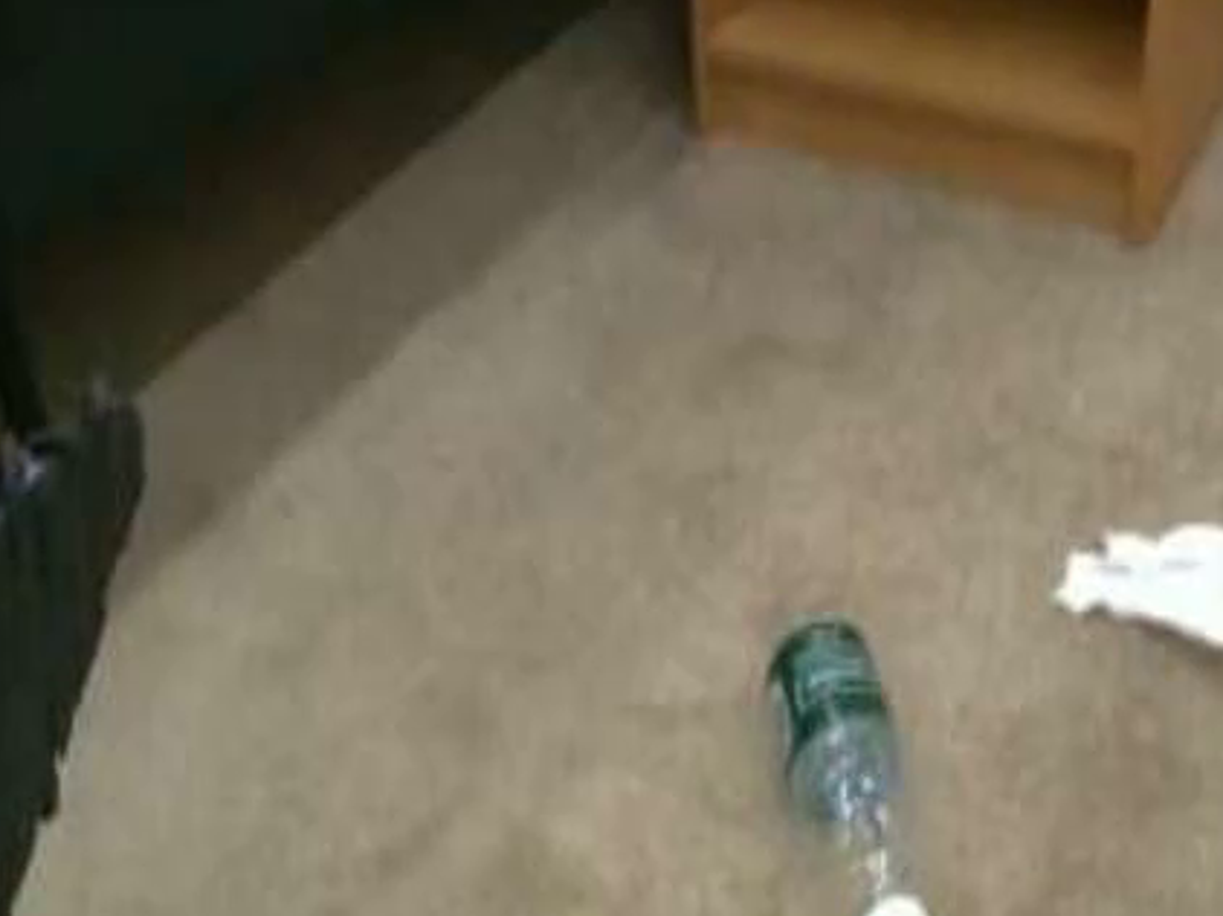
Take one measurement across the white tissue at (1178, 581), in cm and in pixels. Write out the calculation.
Real size ≈ 6.1 cm
Edges: (1163, 626), (1199, 525)
Size in the image = √((1199 - 1163)² + (626 - 525)²) = 107 px
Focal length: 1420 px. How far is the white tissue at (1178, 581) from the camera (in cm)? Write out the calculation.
Depth = focal length · real size / size in the image = 1420 · 6.1 / 107 = 81.0 cm
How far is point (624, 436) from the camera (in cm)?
95.7
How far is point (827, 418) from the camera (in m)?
0.948
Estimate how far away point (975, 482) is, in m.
0.887
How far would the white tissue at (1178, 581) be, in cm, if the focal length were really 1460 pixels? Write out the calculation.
Depth = focal length · real size / size in the image = 1460 · 6.1 / 107 = 83.2 cm
